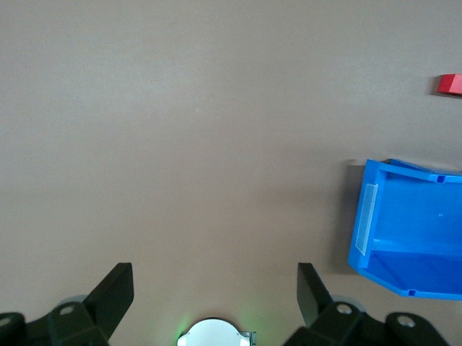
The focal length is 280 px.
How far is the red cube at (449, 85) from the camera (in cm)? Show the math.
True span ≈ 4.0 cm
Endpoints: (449, 74), (449, 94)
Span in pixels = 94 - 74 = 20 px
Distance = focal length × true span / span in pixels = 280 × 4.0 / 20 = 56.0 cm
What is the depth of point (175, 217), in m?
0.650
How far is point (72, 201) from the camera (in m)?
0.650
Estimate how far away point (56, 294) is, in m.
0.705
